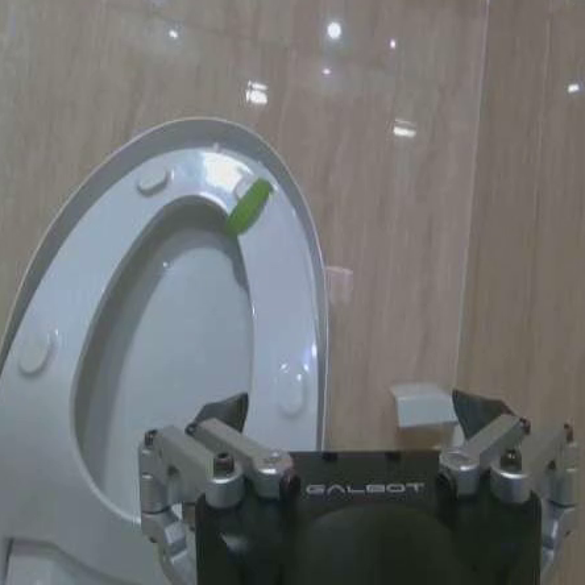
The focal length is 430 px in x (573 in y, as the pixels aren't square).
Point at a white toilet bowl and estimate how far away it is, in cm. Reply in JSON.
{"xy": [154, 314], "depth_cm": 57.4}
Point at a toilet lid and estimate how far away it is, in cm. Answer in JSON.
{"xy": [204, 136], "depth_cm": 62.5}
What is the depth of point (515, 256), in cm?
71.0
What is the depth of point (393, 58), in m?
0.884
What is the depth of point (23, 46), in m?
0.840
